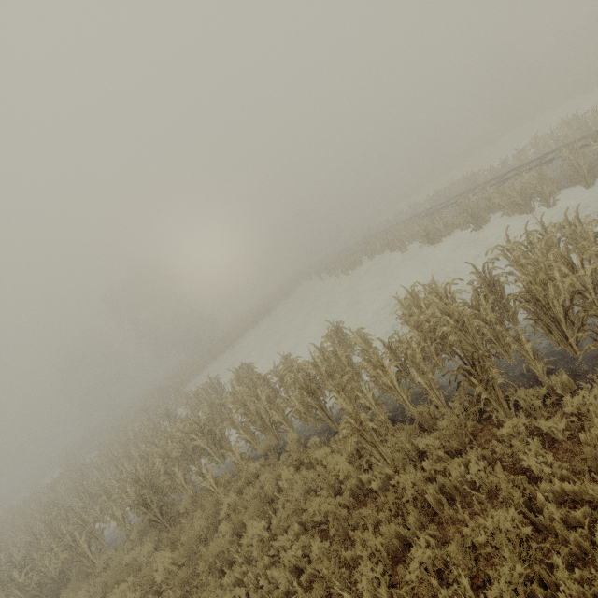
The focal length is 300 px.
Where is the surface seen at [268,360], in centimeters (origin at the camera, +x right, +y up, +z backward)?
(-216, -435, -2127)

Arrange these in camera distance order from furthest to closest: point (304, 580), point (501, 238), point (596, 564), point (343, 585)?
point (501, 238) > point (304, 580) > point (343, 585) > point (596, 564)

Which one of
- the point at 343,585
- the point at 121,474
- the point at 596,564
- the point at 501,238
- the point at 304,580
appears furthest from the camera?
the point at 121,474

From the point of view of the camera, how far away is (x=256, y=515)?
22.0 ft

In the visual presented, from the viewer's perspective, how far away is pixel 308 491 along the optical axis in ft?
22.5

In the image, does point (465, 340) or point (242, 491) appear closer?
point (465, 340)

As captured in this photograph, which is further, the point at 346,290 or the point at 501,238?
the point at 346,290

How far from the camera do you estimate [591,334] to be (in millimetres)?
5832

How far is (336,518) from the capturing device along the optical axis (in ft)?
18.5

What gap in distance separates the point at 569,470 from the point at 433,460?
6.18 feet

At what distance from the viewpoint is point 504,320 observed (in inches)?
260

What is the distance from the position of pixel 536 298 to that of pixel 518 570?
4257mm

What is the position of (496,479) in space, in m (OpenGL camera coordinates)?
(2.78, -2.54, -4.20)

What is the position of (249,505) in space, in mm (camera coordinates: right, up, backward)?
(-1245, -5154, -7445)

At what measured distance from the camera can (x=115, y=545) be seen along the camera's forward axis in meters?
11.2

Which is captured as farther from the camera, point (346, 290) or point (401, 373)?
point (346, 290)

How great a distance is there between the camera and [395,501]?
507 centimetres

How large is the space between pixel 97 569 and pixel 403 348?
454 inches

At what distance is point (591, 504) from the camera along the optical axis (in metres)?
3.69

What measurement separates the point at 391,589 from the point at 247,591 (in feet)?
10.3
